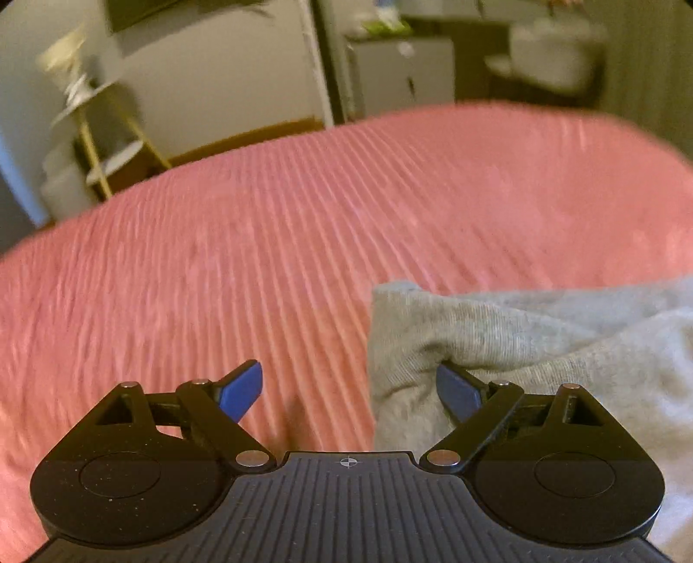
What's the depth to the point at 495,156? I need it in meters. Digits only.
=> 0.323
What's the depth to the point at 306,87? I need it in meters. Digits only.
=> 1.400
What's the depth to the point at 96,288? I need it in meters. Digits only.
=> 0.297
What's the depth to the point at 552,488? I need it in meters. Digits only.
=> 0.045
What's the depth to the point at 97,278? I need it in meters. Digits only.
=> 0.307
